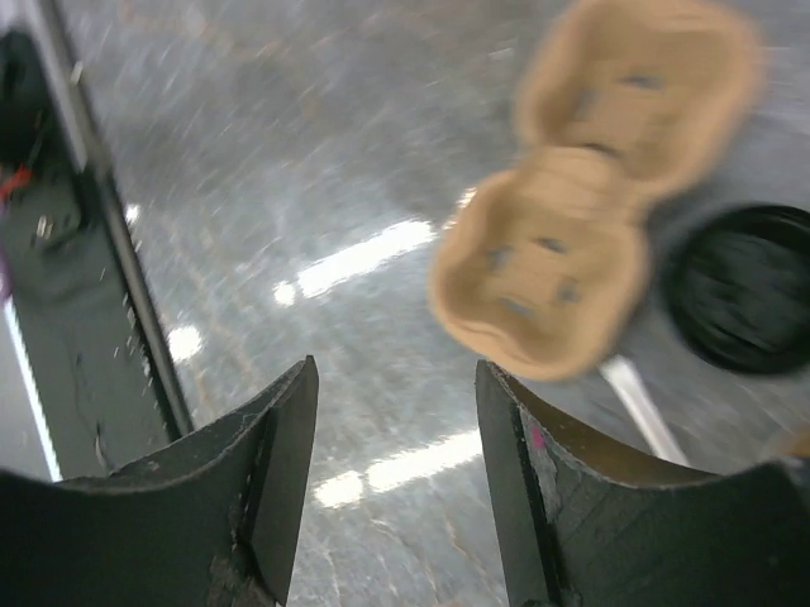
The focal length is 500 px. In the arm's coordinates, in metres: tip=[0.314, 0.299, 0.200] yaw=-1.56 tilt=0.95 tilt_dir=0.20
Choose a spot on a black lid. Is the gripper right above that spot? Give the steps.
Black lid: pixel (738, 278)
Spot straight below the gripper: (470, 353)
Offset right in the picture ≈ 0.152 m
Offset up in the picture ≈ 0.042 m
Picture right, in the arm's axes = (cos(yaw), sin(yaw)) = (cos(-1.56), sin(-1.56)) = (0.011, -1.000)
Picture up, in the arm's axes = (-sin(yaw), cos(yaw)) = (1.000, 0.011)
Move = offset right · picture right + offset up · picture up = 0.152 · (0.011, -1.000) + 0.042 · (1.000, 0.011) = (0.044, -0.152) m
New position = tip + move = (0.314, 0.299) + (0.044, -0.152) = (0.358, 0.147) m
Length of the move = √(0.044² + (-0.152)²) = 0.158 m
Lined up (within 0.02 m)? 0.158 ≥ 0.02, so no
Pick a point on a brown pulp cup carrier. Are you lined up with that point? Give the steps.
Brown pulp cup carrier: pixel (639, 87)
Spot straight below the gripper: (470, 353)
Offset right in the picture ≈ 0.108 m
Offset up in the picture ≈ 0.161 m
Picture right, in the arm's axes = (cos(yaw), sin(yaw)) = (cos(-1.56), sin(-1.56)) = (0.011, -1.000)
Picture up, in the arm's axes = (-sin(yaw), cos(yaw)) = (1.000, 0.011)
Move = offset right · picture right + offset up · picture up = 0.108 · (0.011, -1.000) + 0.161 · (1.000, 0.011) = (0.162, -0.106) m
New position = tip + move = (0.314, 0.299) + (0.162, -0.106) = (0.476, 0.193) m
Length of the move = √(0.162² + (-0.106)²) = 0.194 m
Lined up (within 0.02 m)? 0.194 ≥ 0.02, so no
